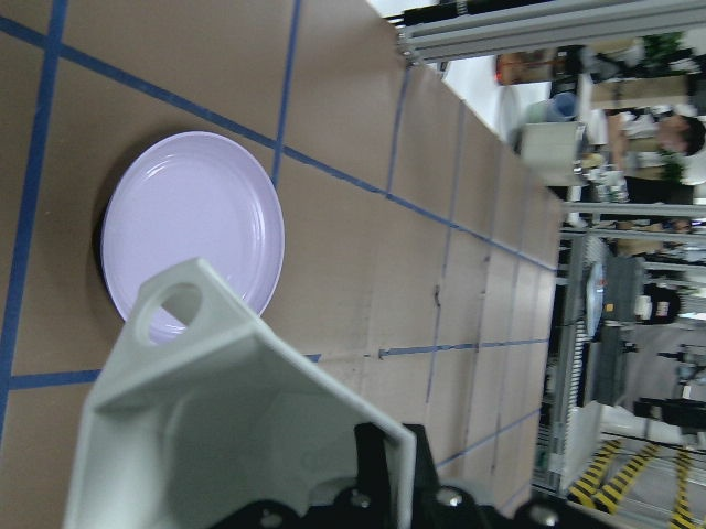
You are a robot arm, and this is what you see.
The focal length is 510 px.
(1) Along the viewing direction, how far away is point (239, 161)?
[A] 294 mm
[B] 1361 mm
[C] 490 mm
[D] 817 mm
Solution: [C] 490 mm
(2) Depth ordering question: point (196, 450) in front of point (67, 461) relative to the camera?
[A] Yes
[B] No
Solution: [A] Yes
(3) I'm wondering how far point (196, 450) is from point (509, 409).
[A] 905 mm
[B] 590 mm
[C] 2131 mm
[D] 1389 mm
Solution: [D] 1389 mm
(4) Camera-to-point (509, 409) range?
[A] 527 mm
[B] 2389 mm
[C] 873 mm
[D] 1444 mm
Solution: [D] 1444 mm
